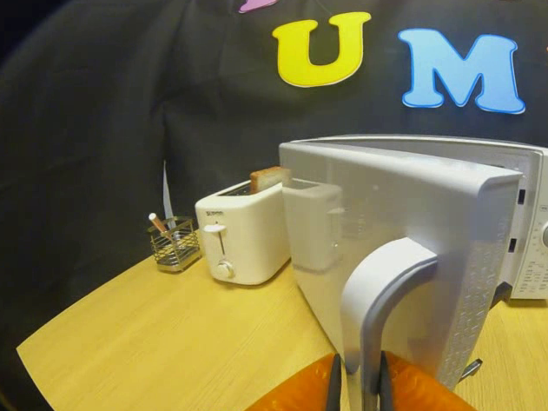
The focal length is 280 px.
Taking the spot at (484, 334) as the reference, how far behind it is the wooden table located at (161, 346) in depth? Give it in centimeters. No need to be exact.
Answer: 10 centimetres.
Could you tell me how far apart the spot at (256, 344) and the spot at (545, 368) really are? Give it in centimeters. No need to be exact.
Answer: 35 centimetres.
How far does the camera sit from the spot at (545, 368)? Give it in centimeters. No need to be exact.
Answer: 14 centimetres.
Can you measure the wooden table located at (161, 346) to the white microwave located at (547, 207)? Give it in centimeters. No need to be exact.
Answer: 54 centimetres.
